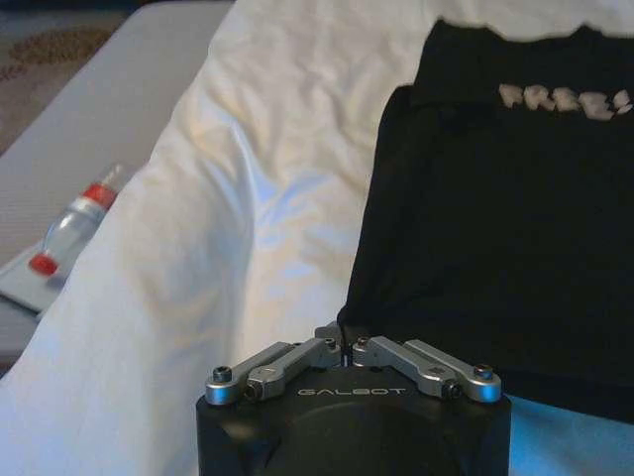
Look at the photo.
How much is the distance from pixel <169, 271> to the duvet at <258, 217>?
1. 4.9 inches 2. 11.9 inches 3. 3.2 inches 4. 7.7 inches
1
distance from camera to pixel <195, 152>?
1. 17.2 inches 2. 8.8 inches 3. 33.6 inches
1
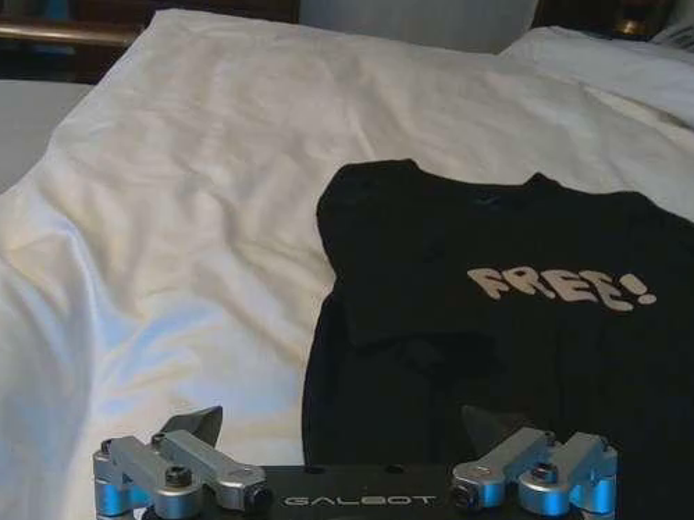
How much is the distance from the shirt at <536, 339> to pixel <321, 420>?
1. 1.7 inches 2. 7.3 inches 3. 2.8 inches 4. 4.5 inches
2
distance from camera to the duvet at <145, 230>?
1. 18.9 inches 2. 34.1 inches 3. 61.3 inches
1
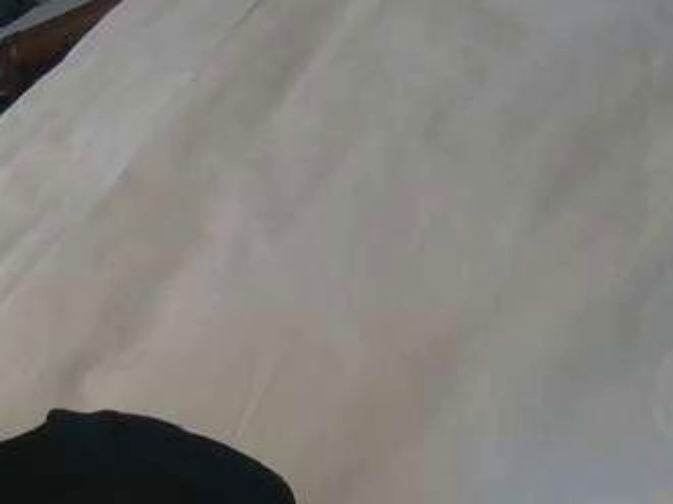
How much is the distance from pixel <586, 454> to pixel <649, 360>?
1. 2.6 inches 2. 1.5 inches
2
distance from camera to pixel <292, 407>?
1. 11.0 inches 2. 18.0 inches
1
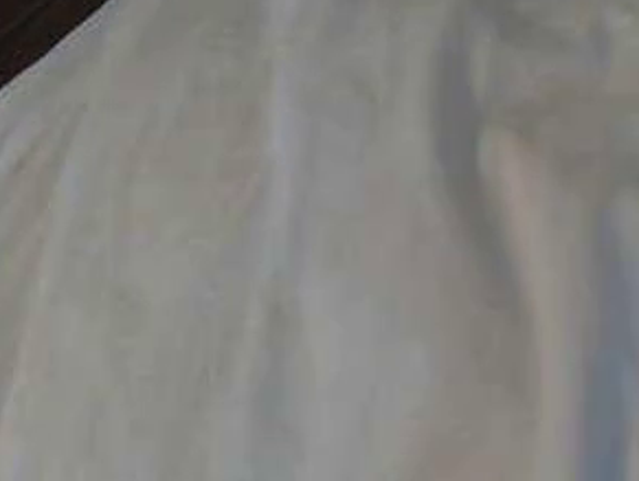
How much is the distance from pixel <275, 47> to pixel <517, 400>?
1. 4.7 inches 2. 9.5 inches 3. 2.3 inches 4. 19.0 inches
4
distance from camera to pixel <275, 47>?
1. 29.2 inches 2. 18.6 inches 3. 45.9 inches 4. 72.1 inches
1
